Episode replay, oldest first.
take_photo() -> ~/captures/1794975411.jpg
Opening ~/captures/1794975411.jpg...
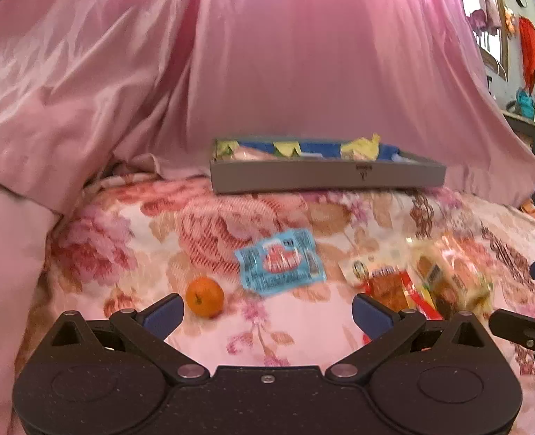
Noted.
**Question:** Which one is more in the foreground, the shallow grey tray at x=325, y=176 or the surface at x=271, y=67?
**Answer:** The shallow grey tray at x=325, y=176.

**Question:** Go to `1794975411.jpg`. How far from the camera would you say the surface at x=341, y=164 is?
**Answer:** ~294 millimetres.

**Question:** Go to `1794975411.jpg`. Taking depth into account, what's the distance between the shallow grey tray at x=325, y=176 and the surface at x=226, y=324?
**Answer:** ~195 millimetres.

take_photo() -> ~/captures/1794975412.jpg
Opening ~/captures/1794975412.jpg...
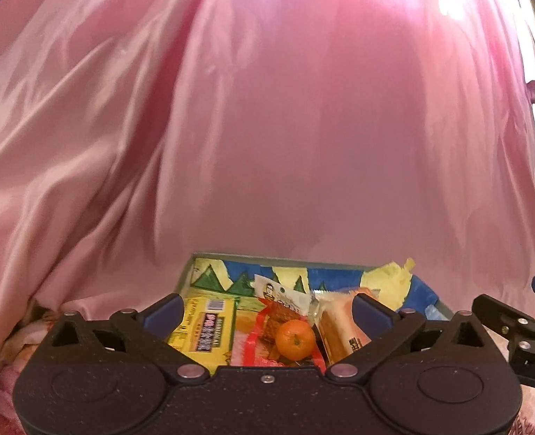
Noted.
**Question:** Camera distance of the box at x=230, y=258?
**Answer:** ~371 millimetres.

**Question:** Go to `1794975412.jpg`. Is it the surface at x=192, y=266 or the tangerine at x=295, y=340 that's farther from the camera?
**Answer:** The surface at x=192, y=266.

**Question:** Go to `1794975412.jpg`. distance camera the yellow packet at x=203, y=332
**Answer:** ~189 millimetres.

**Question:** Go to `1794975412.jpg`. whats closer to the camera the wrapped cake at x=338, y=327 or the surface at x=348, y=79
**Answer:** The wrapped cake at x=338, y=327.

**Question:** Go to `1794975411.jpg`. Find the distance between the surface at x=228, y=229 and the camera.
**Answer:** ~273 millimetres.

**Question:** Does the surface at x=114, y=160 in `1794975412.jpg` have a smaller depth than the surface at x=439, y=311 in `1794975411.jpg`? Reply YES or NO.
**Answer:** NO.

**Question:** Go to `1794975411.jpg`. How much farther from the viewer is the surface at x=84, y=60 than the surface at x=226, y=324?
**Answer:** ~77 millimetres.

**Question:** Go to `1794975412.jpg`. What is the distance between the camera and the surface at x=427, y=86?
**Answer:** ~396 millimetres.

